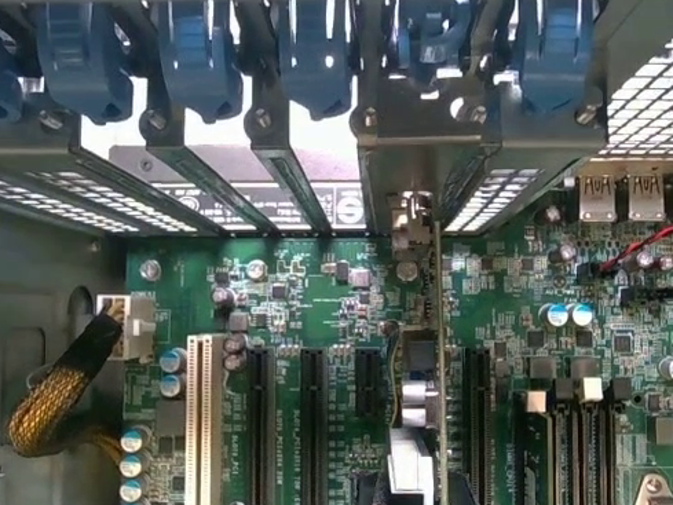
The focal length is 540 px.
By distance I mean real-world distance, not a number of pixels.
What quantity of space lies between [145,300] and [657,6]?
0.18 meters

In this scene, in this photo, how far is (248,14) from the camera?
3.71 inches

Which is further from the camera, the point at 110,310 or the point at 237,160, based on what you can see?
the point at 110,310

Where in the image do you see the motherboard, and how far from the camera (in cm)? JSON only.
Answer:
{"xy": [592, 362], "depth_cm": 19.8}

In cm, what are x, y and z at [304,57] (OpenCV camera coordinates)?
(-0.5, -3.2, 9.1)

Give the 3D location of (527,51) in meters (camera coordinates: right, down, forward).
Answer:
(0.032, -0.033, 0.090)

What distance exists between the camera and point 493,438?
0.655 feet

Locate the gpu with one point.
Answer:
(436, 362)

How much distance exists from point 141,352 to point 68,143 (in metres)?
0.11

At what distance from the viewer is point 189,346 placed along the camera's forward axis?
19.9cm

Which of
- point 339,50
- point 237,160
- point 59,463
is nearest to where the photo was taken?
point 339,50

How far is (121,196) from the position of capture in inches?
5.89

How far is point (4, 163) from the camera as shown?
11.6 centimetres

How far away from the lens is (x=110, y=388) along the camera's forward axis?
0.678 ft

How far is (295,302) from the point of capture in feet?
0.70

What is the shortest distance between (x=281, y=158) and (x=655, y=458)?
183 millimetres

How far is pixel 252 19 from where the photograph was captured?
9.5 centimetres

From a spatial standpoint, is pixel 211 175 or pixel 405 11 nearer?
pixel 405 11

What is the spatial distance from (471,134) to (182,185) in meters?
0.08
